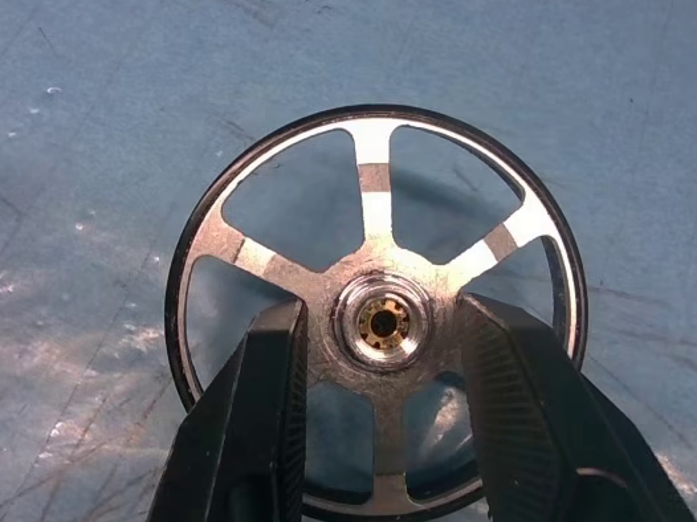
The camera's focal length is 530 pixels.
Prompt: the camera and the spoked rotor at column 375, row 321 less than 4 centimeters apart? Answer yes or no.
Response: No

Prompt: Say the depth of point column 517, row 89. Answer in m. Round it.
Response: 0.16 meters, roughly.

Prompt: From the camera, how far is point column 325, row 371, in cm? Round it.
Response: Its depth is about 10 centimeters.

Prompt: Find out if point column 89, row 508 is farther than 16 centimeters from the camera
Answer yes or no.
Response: No

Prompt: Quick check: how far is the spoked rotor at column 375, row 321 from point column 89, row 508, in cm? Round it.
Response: About 8 centimeters.

